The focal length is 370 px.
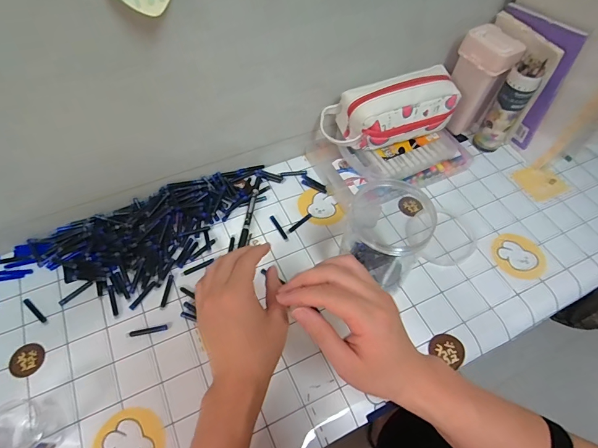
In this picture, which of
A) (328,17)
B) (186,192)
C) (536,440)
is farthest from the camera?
(186,192)

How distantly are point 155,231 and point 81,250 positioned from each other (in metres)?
0.106

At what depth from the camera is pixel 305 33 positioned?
516mm

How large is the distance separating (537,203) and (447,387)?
0.451m

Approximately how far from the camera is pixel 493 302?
0.527m

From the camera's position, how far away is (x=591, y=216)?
0.625 metres

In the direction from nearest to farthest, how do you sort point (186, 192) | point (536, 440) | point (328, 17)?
1. point (536, 440)
2. point (328, 17)
3. point (186, 192)

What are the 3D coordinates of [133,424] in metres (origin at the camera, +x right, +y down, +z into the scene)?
(-0.189, 0.229, 0.419)

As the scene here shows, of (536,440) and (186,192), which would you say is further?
(186,192)

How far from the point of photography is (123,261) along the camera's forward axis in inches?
20.68

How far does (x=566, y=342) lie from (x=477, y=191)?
4.015ft

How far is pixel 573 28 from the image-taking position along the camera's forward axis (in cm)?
54.0

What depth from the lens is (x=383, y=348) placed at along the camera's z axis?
12.45 inches

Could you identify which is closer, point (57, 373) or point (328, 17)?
point (57, 373)

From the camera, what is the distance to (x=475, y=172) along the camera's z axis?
67.2 centimetres

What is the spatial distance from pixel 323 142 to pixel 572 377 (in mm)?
1510

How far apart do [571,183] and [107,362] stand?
808 millimetres

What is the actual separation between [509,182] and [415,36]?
30.4cm

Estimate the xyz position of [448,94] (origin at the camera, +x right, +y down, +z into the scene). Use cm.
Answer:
(23.9, -20.9, 58.9)

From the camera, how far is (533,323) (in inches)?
20.56

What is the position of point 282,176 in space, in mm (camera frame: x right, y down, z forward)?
(-29, -82, 638)

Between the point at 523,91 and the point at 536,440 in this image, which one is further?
the point at 523,91

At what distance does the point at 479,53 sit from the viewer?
590mm
